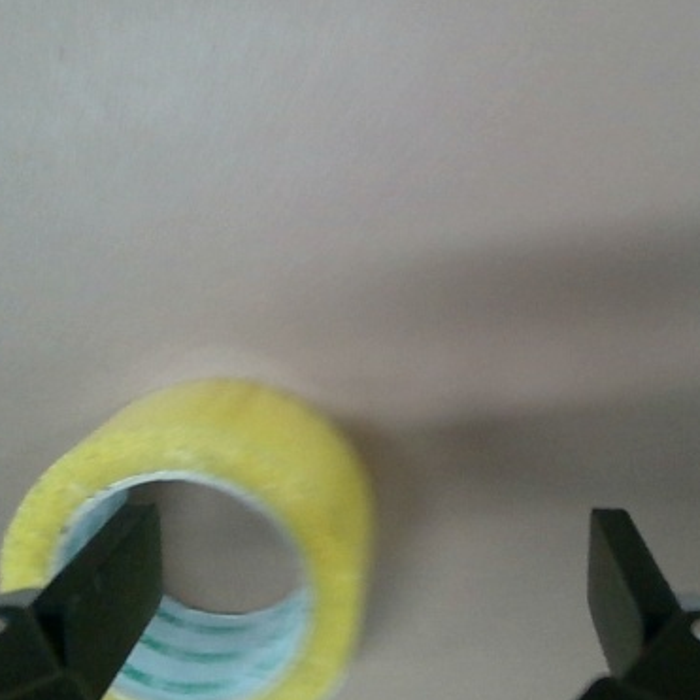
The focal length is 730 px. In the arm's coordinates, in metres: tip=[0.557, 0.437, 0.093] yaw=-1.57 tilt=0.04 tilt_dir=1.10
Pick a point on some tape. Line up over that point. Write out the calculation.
Tape: at (231, 455)
Spot straight below the gripper: (407, 399)
Gap right in the picture ≈ -0.043 m
Gap up in the picture ≈ 0.005 m (measured in the arm's xy plane; from this camera angle, the point appears below the landing spot)
Picture right, in the arm's axes = (cos(yaw), sin(yaw)) = (cos(-1.57), sin(-1.57)) = (0.001, -1.000)
Picture up, in the arm's axes = (-sin(yaw), cos(yaw)) = (1.000, 0.001)
Move = gap right · picture right + gap up · picture up = -0.043 · (0.001, -1.000) + 0.005 · (1.000, 0.001) = (0.005, 0.043) m
New position = tip + move = (0.557, 0.437) + (0.005, 0.043) = (0.562, 0.480) m
Distance to move = √(0.005² + 0.043²) = 0.043 m
Already lined up (within 0.02 m)? 0.043 ≥ 0.02, so no
